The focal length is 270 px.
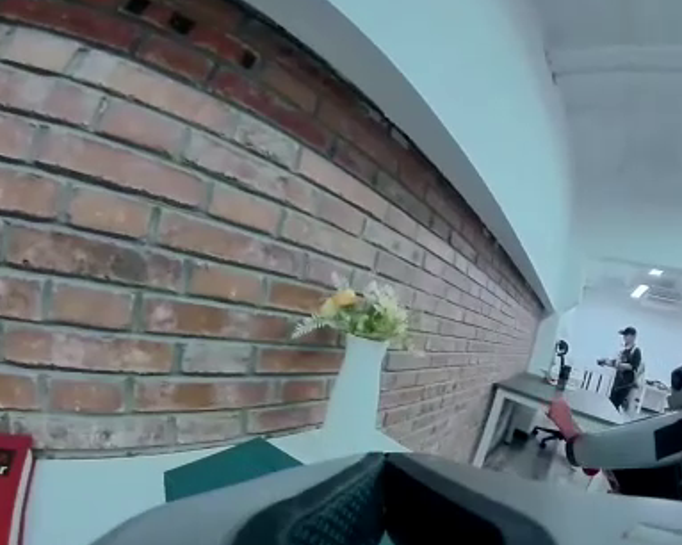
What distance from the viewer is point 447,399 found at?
0.968m

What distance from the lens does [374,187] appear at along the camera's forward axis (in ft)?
1.939

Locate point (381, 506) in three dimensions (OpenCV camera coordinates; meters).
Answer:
(0.014, 0.092, 0.080)

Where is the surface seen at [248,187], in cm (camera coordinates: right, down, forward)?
(-14.4, -13.3, 41.7)

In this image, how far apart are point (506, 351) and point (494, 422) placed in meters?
0.481

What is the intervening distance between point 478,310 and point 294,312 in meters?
0.889

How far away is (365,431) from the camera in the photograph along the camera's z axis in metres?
0.428

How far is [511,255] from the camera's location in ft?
3.639

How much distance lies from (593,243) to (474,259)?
224.8 centimetres

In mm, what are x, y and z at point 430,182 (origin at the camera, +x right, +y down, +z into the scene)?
(242, -259, 728)

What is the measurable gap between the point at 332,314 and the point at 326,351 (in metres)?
0.130

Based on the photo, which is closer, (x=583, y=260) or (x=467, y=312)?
(x=467, y=312)

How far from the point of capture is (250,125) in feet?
1.336

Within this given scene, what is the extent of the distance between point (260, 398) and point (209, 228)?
11.65 inches

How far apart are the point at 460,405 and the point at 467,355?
10.54 inches

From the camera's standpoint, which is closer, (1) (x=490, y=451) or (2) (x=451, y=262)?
(2) (x=451, y=262)

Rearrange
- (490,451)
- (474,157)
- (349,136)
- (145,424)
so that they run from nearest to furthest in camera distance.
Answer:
(145,424) < (349,136) < (474,157) < (490,451)

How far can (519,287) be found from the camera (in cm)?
148.9

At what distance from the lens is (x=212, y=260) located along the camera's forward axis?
0.389m

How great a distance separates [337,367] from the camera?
557 millimetres

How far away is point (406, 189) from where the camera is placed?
0.662m

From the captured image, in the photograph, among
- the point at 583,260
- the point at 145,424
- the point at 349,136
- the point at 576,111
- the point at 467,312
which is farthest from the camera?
the point at 583,260
